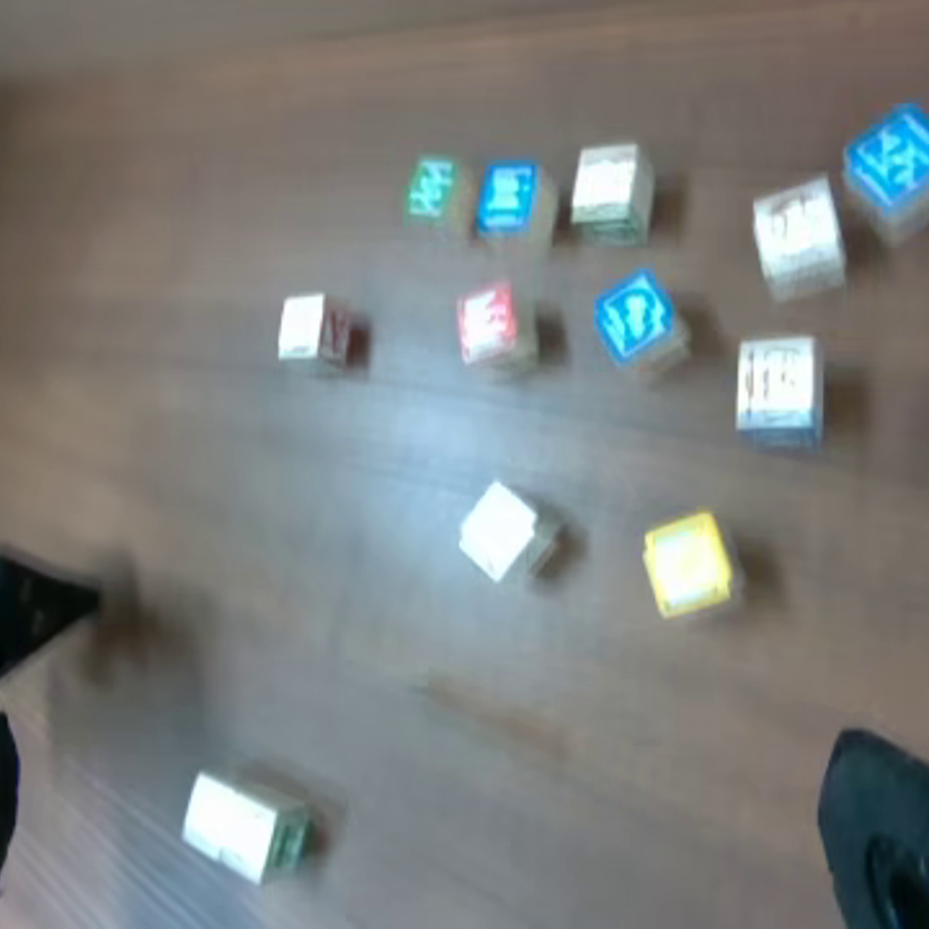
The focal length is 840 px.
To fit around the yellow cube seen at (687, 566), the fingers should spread 3.3 cm.
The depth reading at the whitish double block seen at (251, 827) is 42.7 cm.
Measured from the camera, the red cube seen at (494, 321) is 42.2 cm away.
